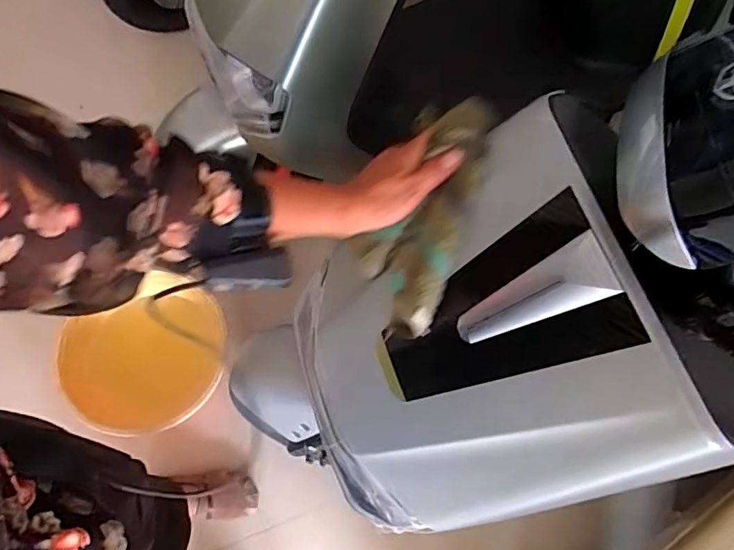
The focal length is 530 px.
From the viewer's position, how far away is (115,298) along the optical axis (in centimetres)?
41.9

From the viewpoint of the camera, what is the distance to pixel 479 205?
0.48m

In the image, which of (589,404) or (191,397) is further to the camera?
(191,397)

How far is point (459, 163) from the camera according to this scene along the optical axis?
495mm

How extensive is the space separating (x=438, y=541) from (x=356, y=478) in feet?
2.41

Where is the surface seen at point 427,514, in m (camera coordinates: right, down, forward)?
(0.067, 0.263, 0.584)

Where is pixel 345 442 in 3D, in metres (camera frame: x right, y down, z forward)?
(-0.026, 0.197, 0.629)

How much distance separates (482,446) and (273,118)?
60.6cm

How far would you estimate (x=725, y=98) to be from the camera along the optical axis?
33.2 centimetres

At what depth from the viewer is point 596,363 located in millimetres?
411

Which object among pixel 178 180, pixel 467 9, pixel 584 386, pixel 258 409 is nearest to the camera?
pixel 178 180

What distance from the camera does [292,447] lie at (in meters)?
1.01

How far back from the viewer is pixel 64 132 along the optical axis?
332 mm

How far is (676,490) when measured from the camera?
4.013ft

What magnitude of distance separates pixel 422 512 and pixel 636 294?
34.4 cm

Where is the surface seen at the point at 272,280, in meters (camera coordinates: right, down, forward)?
(-0.078, 0.004, 0.436)

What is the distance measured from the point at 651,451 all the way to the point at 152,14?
68.93 inches

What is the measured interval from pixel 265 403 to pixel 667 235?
77.1 centimetres

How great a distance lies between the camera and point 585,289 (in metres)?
0.41

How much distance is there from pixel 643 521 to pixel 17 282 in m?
1.31

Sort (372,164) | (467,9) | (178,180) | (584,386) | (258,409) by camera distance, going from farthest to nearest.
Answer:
(467,9) → (258,409) → (372,164) → (584,386) → (178,180)

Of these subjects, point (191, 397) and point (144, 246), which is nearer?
point (144, 246)
